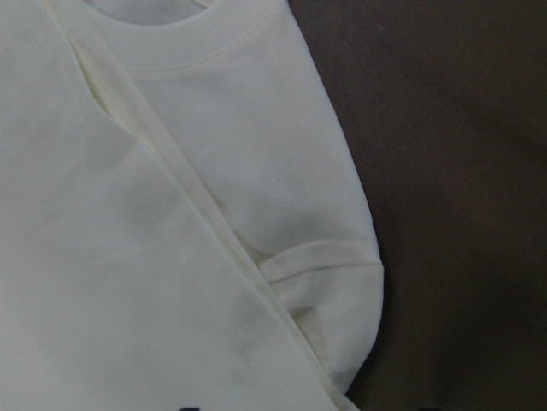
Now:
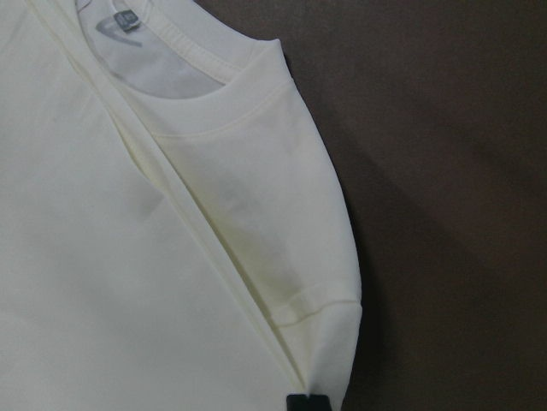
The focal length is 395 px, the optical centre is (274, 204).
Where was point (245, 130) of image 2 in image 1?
[230, 61]
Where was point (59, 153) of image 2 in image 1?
[12, 89]
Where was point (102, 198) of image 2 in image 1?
[61, 140]
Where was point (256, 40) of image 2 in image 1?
out of view
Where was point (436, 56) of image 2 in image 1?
out of view
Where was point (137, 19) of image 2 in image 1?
out of view
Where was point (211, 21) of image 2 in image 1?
out of view
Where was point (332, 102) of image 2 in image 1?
[332, 29]
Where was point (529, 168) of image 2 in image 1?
out of view
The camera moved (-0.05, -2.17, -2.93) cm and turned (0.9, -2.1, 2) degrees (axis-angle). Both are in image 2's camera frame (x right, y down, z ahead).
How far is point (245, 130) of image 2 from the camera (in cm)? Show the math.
In image 1: (230, 61)
Lens distortion: small
Corrected for the turn = (230, 61) rotated by (-0.9, 2.1, -2) degrees = (240, 70)
Shift in y = 70 - 130 = -60 px
Pixels from centre = 70 - 204 = -134 px
Depth = (focal length · move down - pixels from centre · move ahead) / shift = (395 · (-2.17) - (-134) · (-2.93)) / (-60) = (-857.15 - 392.62) / (-60) = -1249.77 / (-60) = 20.8 cm
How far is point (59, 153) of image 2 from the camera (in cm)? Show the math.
In image 1: (12, 89)
Lens distortion: small
Corrected for the turn = (12, 89) rotated by (-0.9, 2.1, -2) degrees = (30, 107)
Shift in y = 107 - 153 = -46 px
Pixels from centre = 107 - 204 = -97 px
Depth = (focal length · move down - pixels from centre · move ahead) / shift = (395 · (-2.17) - (-97) · (-2.93)) / (-46) = (-857.15 - 284.21) / (-46) = -1141.36 / (-46) = 24.8 cm
